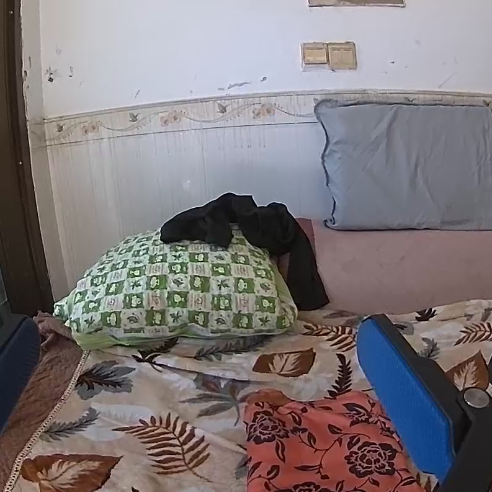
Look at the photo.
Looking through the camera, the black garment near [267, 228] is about 37.3 in away.
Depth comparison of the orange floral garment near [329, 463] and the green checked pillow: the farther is the green checked pillow.
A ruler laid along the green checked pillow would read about 19.2 in.
